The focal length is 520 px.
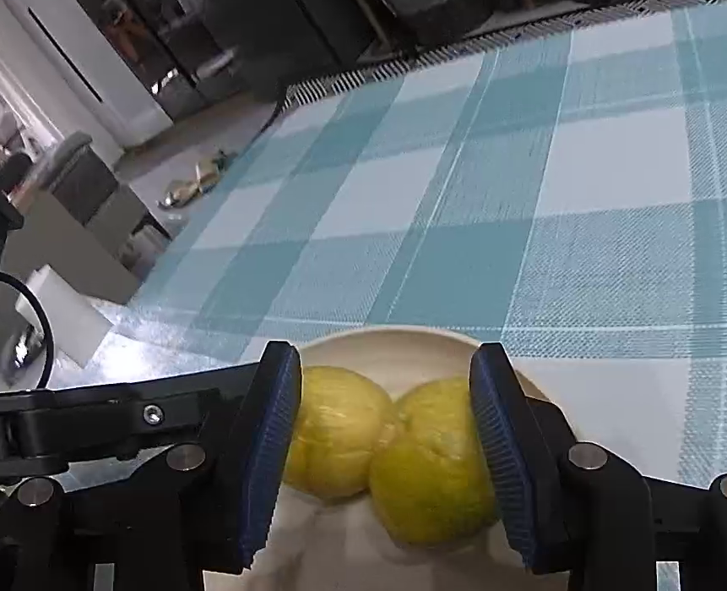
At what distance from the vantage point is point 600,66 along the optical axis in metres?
0.275

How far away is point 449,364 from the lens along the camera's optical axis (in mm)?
181

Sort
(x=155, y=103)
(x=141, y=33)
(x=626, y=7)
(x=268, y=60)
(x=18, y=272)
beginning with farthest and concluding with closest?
(x=155, y=103) → (x=141, y=33) → (x=268, y=60) → (x=626, y=7) → (x=18, y=272)

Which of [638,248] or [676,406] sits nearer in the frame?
[676,406]

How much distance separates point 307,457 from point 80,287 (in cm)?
119.0

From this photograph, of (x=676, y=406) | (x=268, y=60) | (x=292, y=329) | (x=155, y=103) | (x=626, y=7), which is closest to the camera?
(x=676, y=406)

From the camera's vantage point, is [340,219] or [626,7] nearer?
[340,219]

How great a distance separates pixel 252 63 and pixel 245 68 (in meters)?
0.049

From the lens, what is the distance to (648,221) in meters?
0.192

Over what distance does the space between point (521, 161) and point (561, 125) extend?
34 mm

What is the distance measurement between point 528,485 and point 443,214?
209 mm

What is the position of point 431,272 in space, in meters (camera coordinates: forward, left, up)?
(0.248, -0.032, 0.011)

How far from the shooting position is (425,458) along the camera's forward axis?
5.08 inches

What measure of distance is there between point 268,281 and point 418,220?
0.105 m

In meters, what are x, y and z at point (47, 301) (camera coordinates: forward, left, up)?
(0.545, 0.381, -0.018)

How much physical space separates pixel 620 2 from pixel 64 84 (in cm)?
321.6

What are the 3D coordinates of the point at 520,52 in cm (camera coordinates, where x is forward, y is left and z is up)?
(34.0, -11.6, 17.7)

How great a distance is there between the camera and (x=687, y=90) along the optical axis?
0.220 m

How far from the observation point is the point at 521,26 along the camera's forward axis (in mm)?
1377

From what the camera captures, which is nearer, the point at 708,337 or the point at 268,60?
the point at 708,337

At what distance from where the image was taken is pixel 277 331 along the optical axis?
0.932ft

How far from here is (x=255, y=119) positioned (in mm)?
2102

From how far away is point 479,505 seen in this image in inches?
4.84
